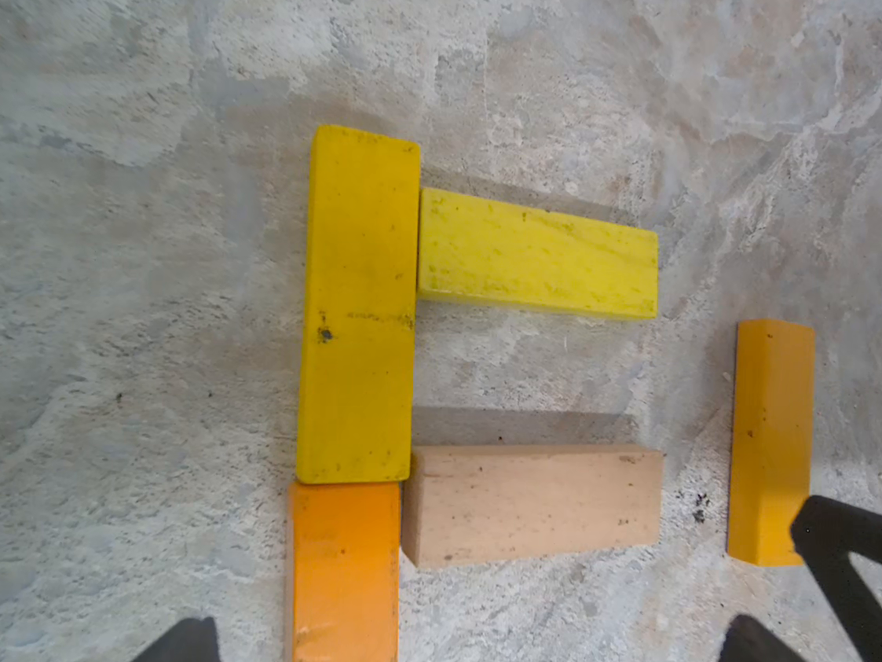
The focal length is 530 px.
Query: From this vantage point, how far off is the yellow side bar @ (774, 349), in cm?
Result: Roughly 20.2cm.
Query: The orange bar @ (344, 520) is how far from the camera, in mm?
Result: I'd say 137mm.
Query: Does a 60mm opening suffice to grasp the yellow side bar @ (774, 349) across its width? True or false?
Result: true
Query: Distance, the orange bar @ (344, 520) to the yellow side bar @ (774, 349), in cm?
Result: About 16.8cm, straight-line.
